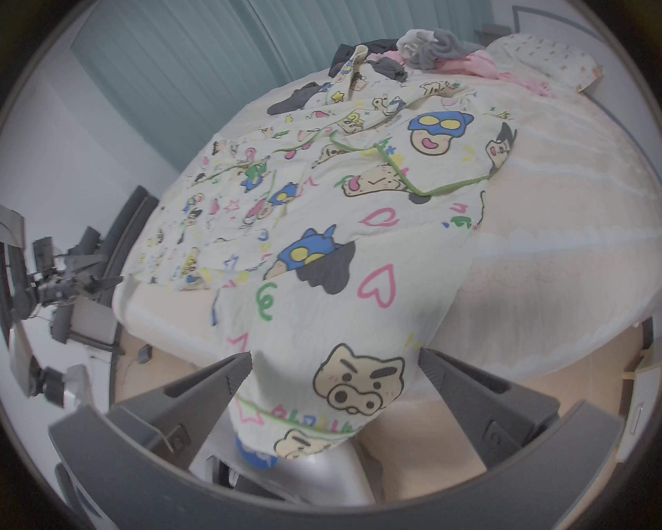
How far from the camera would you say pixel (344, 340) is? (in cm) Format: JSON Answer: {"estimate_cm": 8.5}
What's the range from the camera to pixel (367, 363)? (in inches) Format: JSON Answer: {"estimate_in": 3.2}
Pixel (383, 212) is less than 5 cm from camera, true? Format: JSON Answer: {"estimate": false}
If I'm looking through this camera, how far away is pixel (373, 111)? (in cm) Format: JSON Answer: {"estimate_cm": 18.0}
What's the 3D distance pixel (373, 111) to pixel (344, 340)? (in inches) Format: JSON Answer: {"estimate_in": 10.1}
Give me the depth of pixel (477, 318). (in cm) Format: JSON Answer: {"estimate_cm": 7.5}
